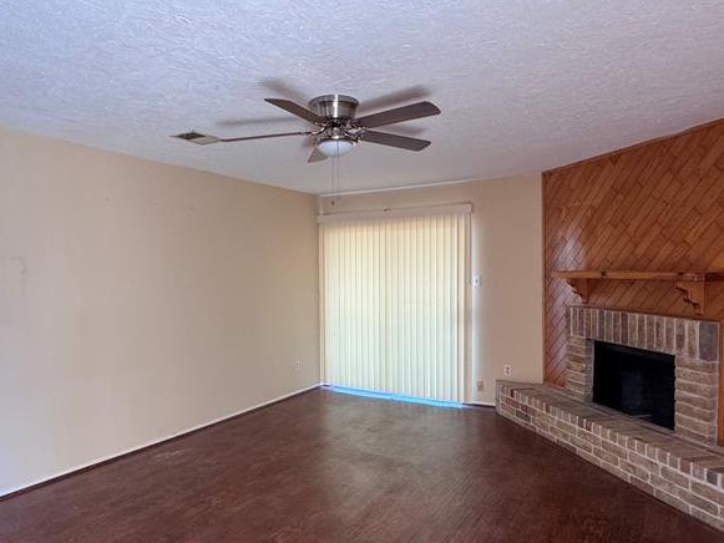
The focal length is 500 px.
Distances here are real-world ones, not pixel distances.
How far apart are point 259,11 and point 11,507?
349cm

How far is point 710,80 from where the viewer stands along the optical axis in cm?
278

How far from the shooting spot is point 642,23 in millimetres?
2109

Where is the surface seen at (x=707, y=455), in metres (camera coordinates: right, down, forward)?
(2.21, 1.19, 3.31)

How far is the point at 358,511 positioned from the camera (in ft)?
10.7

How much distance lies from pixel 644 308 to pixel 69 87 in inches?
169

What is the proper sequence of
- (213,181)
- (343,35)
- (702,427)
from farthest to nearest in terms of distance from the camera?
1. (213,181)
2. (702,427)
3. (343,35)

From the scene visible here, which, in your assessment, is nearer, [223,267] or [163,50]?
[163,50]

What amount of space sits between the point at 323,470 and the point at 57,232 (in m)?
2.75

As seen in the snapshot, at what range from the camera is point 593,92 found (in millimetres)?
2916

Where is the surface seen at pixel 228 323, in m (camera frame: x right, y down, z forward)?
(-1.43, 0.56, 5.26)

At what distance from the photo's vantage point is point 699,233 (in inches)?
145

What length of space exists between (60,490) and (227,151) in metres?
2.83

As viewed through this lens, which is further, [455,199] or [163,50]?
[455,199]

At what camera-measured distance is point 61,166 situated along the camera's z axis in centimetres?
376

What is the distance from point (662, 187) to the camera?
3.99 metres

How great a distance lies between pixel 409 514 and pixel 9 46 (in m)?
3.31

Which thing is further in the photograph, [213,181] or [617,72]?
[213,181]

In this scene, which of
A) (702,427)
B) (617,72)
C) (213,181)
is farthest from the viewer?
(213,181)

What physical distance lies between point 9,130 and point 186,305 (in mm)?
2020

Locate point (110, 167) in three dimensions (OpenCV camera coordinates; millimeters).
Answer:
(-2085, -849, 4097)

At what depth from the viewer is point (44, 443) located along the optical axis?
363 centimetres

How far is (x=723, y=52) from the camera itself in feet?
7.96
